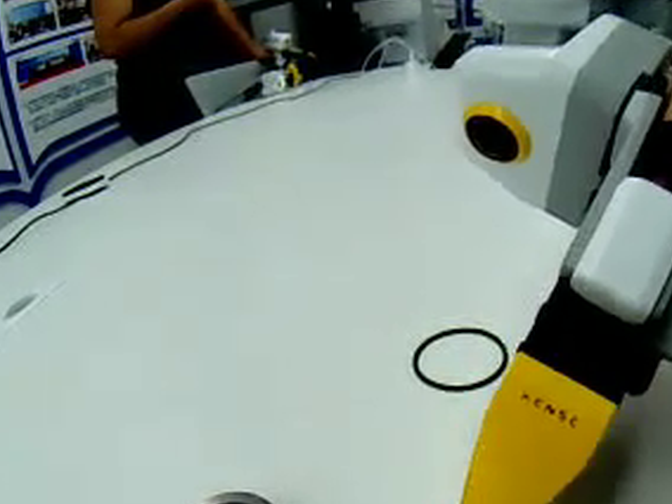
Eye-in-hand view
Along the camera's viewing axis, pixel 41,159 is 2040mm out.
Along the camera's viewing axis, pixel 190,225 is 488mm out.
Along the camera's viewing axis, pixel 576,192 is 165mm out.
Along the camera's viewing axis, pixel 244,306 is 307mm out.
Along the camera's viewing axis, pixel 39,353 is 331mm out.
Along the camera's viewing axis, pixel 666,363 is 182mm out.
